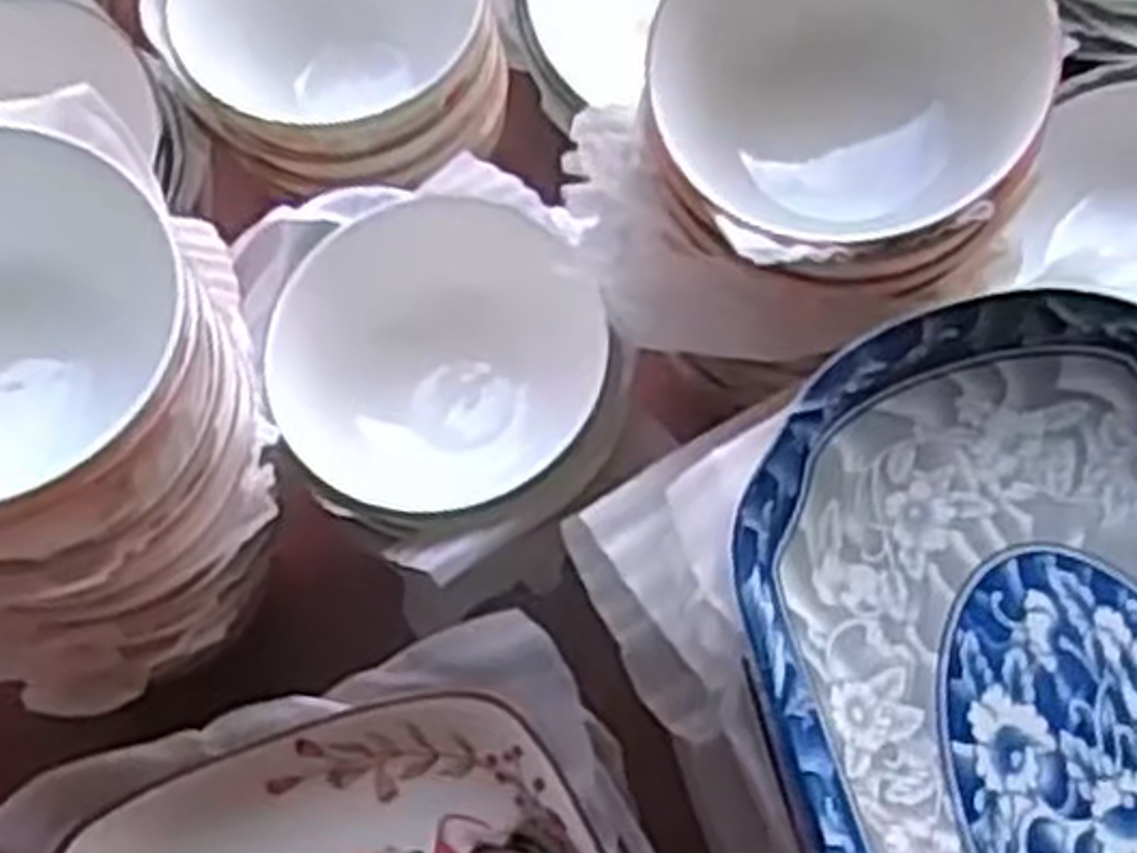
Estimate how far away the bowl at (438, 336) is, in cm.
54.5
